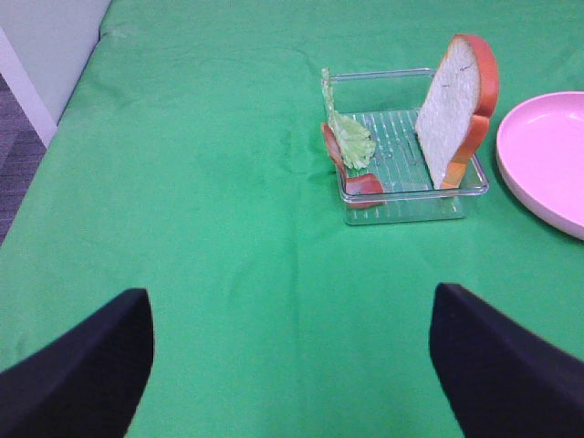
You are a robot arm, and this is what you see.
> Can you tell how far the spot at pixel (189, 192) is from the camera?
18.8 inches.
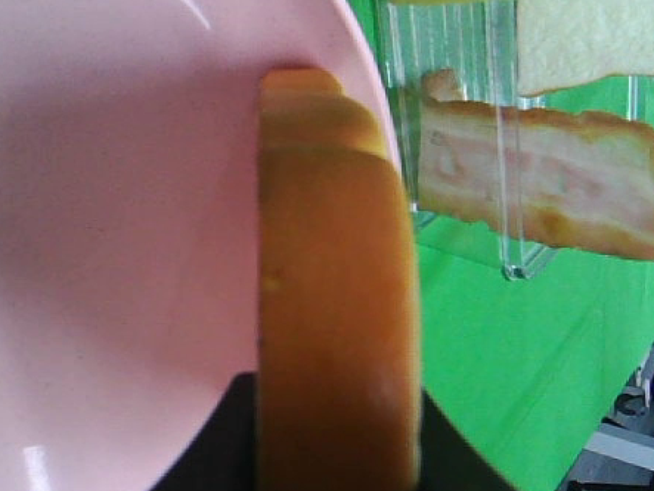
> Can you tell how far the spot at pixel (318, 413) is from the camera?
3.1 inches.
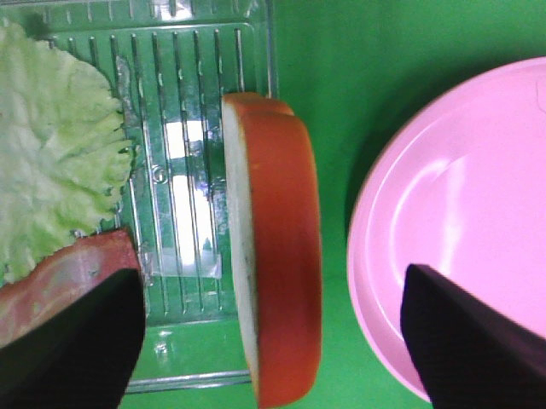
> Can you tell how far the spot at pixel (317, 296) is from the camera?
4.5 inches.
